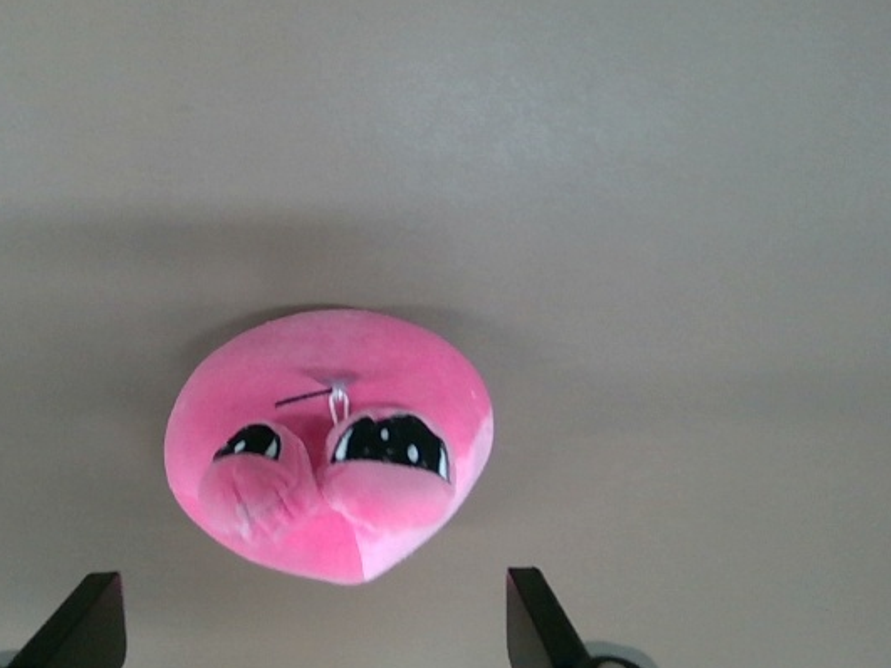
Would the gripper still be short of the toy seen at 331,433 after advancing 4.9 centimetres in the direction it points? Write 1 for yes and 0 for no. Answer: 1
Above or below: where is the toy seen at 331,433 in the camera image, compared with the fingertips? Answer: above
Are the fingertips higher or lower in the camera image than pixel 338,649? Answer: higher
